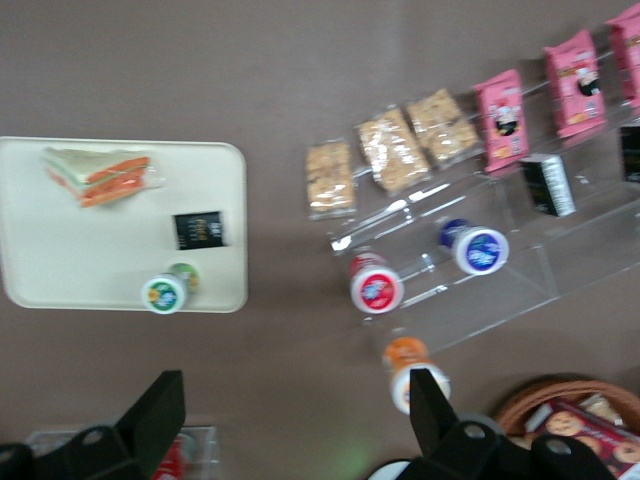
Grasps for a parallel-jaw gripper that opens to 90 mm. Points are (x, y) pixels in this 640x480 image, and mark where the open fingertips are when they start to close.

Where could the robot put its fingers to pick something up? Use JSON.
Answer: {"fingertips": [[519, 196], [566, 166]]}

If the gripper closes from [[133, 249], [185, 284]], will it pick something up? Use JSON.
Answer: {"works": false, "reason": "finger_hits_object"}

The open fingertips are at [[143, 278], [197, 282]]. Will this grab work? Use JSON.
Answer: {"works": true}

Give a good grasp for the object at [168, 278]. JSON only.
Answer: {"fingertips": [[151, 271], [188, 308]]}

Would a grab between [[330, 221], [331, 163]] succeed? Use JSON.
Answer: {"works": false, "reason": "slips"}

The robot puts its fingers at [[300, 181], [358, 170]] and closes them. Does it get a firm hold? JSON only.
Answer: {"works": true}

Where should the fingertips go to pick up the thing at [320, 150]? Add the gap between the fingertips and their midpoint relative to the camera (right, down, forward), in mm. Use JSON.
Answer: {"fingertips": [[301, 181], [358, 175]], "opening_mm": 83, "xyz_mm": [8, -90, 559]}

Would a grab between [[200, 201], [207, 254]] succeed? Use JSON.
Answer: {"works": true}

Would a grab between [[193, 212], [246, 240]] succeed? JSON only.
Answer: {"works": false, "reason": "finger_hits_object"}

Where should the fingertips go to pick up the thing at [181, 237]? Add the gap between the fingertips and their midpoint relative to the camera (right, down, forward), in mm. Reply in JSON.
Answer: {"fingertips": [[200, 204], [206, 251]], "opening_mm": 74, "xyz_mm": [-185, -19, 590]}

